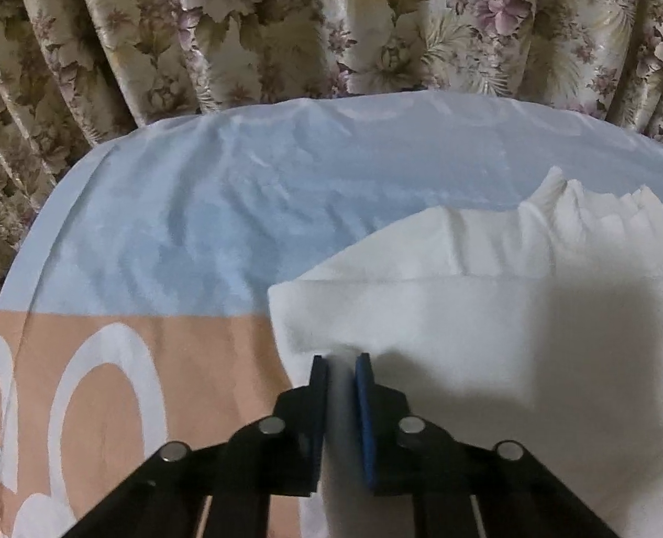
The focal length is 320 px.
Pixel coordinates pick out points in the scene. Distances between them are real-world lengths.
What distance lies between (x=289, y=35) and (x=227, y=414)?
1.793 feet

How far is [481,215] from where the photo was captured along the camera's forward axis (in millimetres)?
171

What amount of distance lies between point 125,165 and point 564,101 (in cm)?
67.8

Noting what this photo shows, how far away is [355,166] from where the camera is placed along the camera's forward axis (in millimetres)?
222

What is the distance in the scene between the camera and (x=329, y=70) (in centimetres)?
46.6

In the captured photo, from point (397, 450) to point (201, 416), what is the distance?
102mm

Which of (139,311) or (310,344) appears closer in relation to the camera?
(310,344)

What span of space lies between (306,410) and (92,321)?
169 millimetres

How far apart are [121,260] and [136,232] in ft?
0.081

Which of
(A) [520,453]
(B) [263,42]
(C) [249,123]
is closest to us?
(A) [520,453]

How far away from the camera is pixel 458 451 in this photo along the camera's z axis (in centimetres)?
6.3

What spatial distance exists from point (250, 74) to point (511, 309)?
47.9 cm

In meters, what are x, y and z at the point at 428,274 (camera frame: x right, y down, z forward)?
(0.047, 0.003, 0.152)

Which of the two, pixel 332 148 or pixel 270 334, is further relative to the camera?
pixel 332 148

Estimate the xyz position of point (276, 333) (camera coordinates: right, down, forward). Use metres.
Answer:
(-0.026, 0.030, 0.147)

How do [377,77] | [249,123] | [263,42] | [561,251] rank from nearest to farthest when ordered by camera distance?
[561,251]
[249,123]
[263,42]
[377,77]

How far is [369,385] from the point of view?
0.098 meters

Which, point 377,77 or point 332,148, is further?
point 377,77

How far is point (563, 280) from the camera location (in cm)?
14.7

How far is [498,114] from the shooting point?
0.847ft

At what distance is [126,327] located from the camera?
0.529 feet

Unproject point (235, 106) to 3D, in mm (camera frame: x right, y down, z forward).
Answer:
(-149, -252, 438)

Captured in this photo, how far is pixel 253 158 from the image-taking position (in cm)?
23.7
